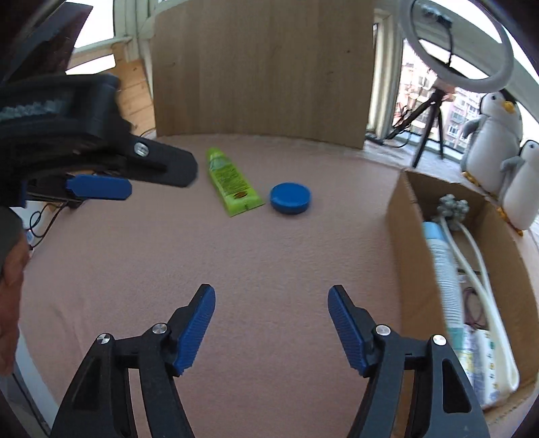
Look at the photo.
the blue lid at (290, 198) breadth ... 5 cm.
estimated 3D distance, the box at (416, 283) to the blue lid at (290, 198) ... 16 cm.
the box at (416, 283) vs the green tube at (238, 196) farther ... The green tube.
